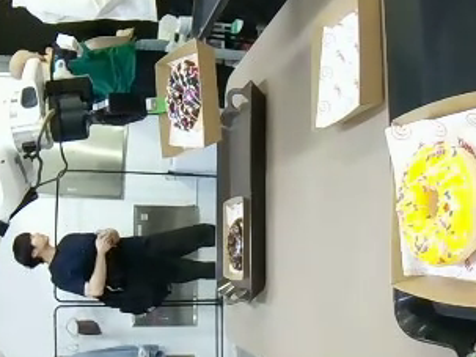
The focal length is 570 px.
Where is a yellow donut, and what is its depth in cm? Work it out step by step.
Pixel: (442, 189)
Endpoints: (441, 142), (441, 264)
Span in the image = 264 - 142 = 122 px
Physical span ≈ 8.9 cm
Distance from the camera = focal length * physical span / span in the image = 570 * 8.9 / 122 = 41.6 cm
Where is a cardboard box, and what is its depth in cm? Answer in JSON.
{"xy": [453, 291], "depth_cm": 38.8}
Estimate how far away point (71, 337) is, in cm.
397.9
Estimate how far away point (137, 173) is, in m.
4.284
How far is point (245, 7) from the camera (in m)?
2.537
